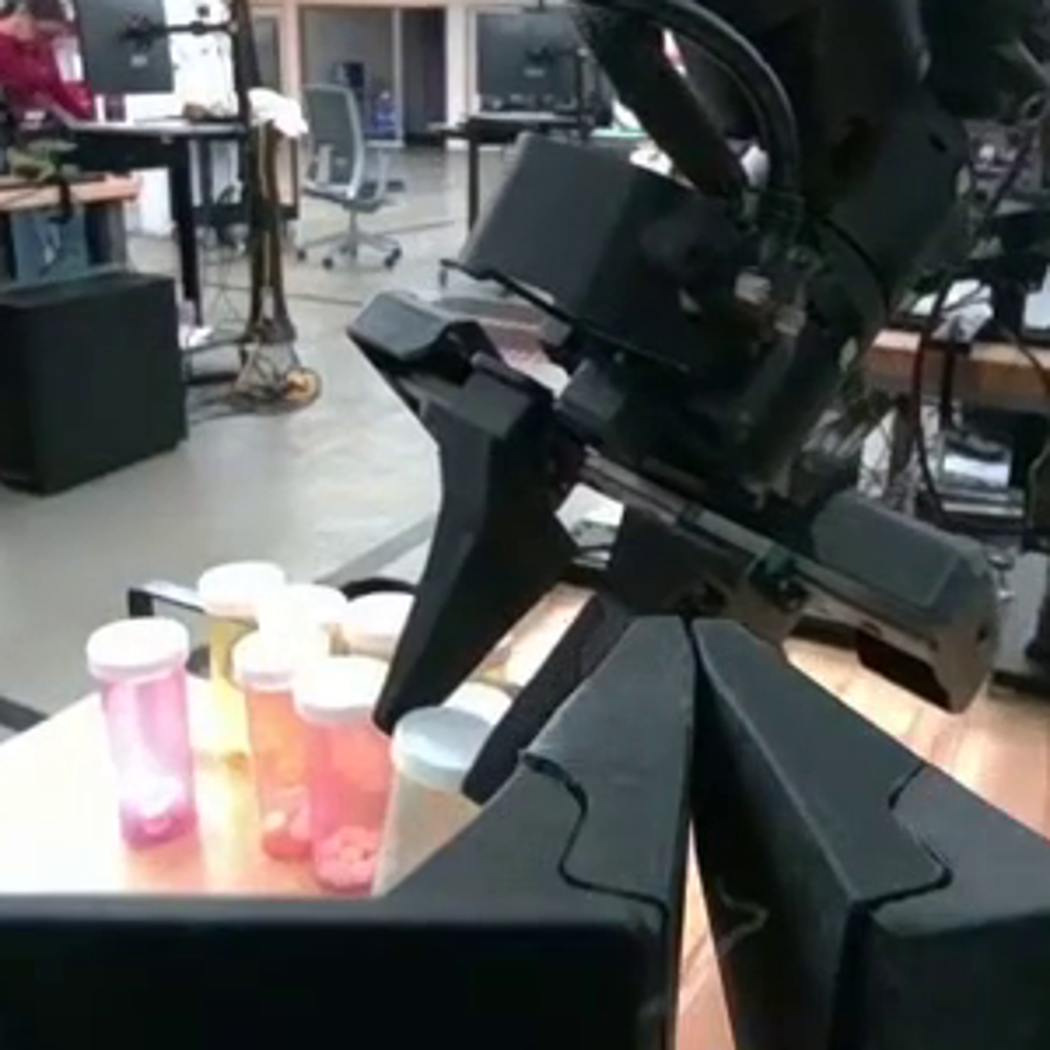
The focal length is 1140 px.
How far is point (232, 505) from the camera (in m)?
3.240
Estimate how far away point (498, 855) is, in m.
0.062
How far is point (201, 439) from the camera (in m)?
3.759
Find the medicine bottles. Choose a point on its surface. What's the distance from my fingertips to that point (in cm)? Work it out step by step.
Where the fingertips would meet: pixel (707, 676), depth ≈ 11.0 cm
Medicine bottles: pixel (145, 729), depth ≈ 32.2 cm
Forward = object depth - fingertip depth = 32.2 - 11.0 = 21.2 cm
Right of the fingertips ≈ -14.0 cm
Down from the fingertips ≈ 5.3 cm
Total distance = √(forward² + right² + down²) = √(21.2² + (-14.0)² + 5.3²) = 26.0 cm
